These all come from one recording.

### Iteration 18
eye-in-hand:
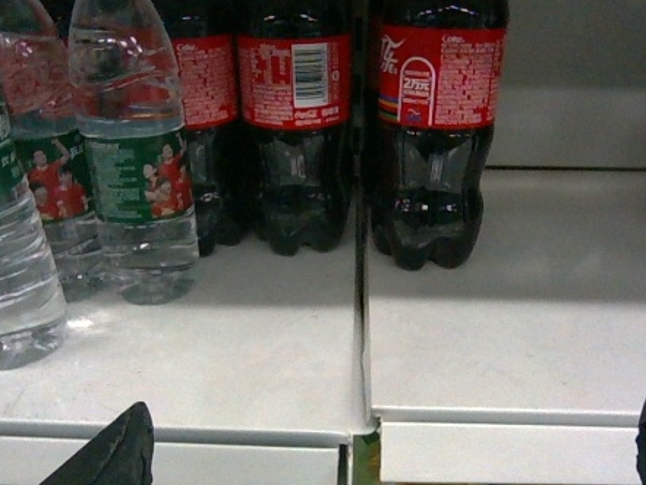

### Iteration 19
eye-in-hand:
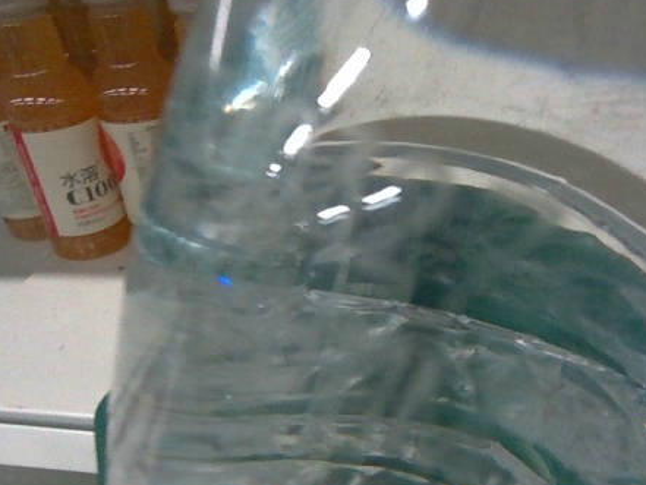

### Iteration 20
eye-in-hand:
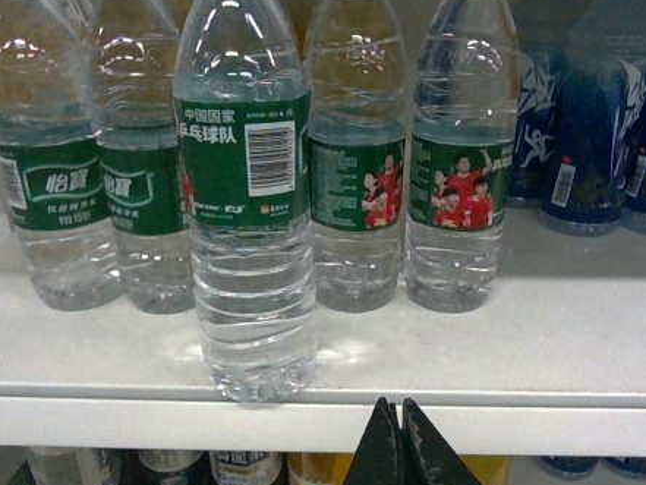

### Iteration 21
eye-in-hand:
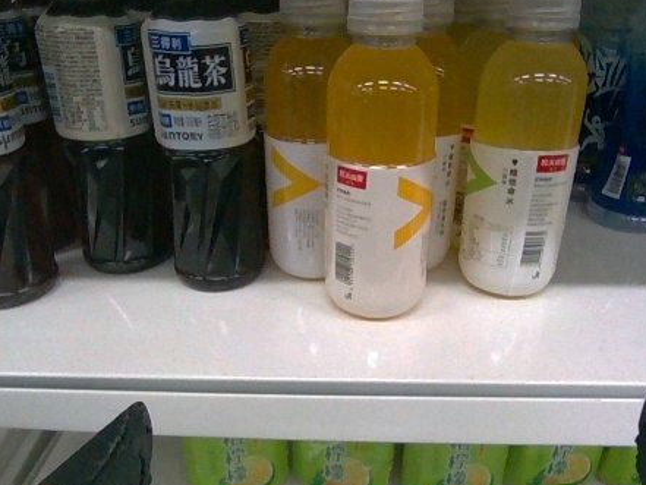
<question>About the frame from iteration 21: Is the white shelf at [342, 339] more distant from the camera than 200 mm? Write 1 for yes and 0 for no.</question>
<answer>1</answer>
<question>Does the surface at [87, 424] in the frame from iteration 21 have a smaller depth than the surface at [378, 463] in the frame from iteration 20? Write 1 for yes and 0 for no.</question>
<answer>0</answer>
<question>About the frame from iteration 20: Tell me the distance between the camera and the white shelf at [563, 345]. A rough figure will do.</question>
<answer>359 mm</answer>
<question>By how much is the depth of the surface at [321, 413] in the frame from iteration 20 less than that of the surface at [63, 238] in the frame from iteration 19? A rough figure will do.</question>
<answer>132 mm</answer>
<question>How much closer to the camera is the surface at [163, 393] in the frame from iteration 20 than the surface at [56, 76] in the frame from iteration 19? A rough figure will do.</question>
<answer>79 mm</answer>
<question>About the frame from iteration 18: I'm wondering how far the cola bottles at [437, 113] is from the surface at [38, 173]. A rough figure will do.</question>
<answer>242 mm</answer>
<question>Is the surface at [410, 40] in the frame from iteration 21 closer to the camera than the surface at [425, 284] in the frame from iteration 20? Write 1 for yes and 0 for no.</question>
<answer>1</answer>
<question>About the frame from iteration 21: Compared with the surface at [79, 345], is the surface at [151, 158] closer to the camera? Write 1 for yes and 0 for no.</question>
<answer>0</answer>
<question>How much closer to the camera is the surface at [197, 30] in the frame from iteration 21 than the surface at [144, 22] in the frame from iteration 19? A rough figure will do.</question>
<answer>63 mm</answer>
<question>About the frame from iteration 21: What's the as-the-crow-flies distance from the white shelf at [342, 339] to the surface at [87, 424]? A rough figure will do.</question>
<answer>153 mm</answer>
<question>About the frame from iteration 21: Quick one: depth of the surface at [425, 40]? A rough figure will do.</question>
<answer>359 mm</answer>
